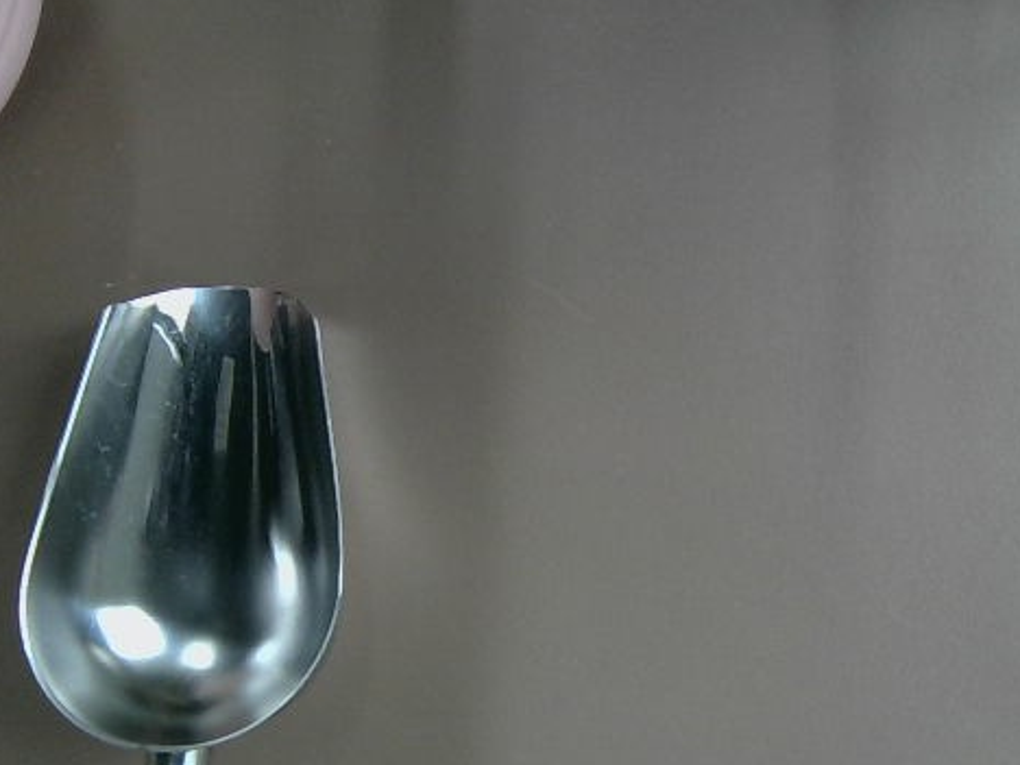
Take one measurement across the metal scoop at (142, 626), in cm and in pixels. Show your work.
Physical size ~ 9.0 cm
Endpoints: (19, 591), (311, 674)
Apparent size = sqrt((311 - 19)**2 + (674 - 591)**2) = 304 px
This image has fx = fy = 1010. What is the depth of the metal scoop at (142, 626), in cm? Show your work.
Depth = focal length * physical size / apparent size = 1010 * 9.0 / 304 = 29.9 cm
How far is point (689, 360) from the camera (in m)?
0.338
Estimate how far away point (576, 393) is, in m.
0.339
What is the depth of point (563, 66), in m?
0.337
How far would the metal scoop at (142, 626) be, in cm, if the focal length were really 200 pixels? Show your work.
Depth = focal length * physical size / apparent size = 200 * 9.0 / 304 = 5.9 cm
